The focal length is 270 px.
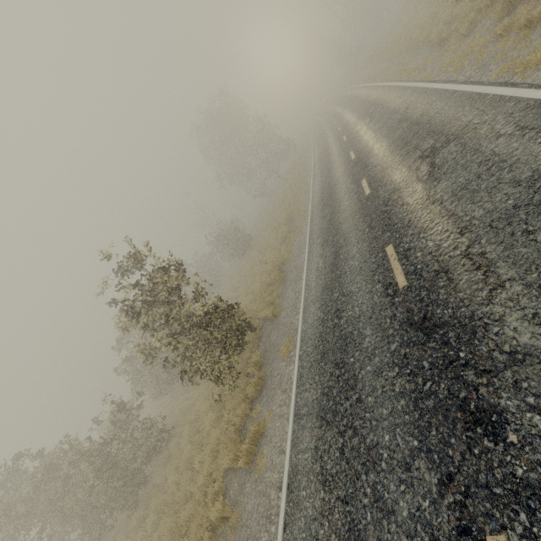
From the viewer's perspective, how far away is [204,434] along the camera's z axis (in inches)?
417

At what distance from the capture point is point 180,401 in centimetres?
1733

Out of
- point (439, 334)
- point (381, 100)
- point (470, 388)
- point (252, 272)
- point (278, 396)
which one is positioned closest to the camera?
point (470, 388)

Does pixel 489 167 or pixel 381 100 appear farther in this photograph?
pixel 381 100

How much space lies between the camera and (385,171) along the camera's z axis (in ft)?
29.3

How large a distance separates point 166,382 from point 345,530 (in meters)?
18.3

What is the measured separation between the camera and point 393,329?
4781 millimetres

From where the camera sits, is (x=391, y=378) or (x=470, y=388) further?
(x=391, y=378)

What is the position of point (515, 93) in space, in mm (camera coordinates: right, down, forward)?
(5085, -3680, 5621)

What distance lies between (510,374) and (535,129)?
4325 mm

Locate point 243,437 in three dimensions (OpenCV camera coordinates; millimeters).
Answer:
(-788, 4942, 8008)

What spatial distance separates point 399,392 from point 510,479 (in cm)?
154

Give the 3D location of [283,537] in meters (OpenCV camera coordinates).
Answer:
(0.22, 4.47, 4.53)

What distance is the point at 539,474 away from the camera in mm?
2359

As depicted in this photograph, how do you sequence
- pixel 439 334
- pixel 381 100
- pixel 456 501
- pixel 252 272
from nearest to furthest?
1. pixel 456 501
2. pixel 439 334
3. pixel 381 100
4. pixel 252 272

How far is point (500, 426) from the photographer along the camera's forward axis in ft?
9.09

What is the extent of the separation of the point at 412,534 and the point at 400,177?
25.3 feet

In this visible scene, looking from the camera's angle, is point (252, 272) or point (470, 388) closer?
point (470, 388)

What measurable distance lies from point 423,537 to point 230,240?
90.3 feet

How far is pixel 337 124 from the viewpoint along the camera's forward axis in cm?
2370

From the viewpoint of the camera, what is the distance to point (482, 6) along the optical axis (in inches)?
378

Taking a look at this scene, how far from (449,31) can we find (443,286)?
13.3 m
